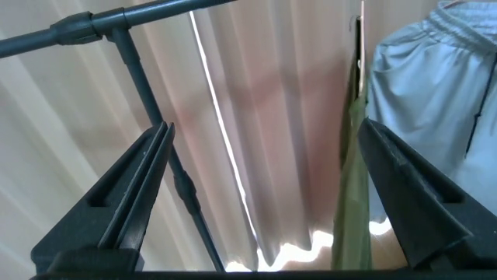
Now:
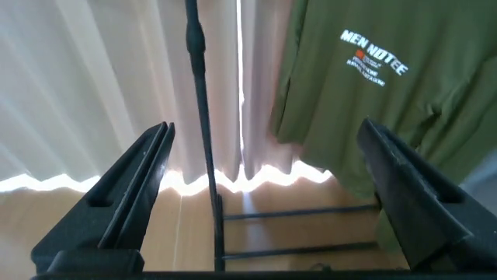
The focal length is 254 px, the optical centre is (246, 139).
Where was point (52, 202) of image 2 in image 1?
out of view
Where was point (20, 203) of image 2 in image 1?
out of view
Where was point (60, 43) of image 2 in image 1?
[61, 189]
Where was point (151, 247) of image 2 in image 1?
out of view
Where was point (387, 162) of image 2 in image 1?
on the gripper
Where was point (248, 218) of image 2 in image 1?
out of view
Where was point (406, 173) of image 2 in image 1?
on the gripper
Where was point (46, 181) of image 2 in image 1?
out of view
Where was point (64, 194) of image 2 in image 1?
out of view
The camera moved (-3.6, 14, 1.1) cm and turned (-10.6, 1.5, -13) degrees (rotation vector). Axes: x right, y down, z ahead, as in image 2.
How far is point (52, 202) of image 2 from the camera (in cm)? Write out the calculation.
Match in image 1: out of view, so can't triangulate
Depth: about 106.3 cm
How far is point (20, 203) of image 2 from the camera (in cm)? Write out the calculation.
Match in image 1: out of view, so can't triangulate
Depth: about 105.9 cm
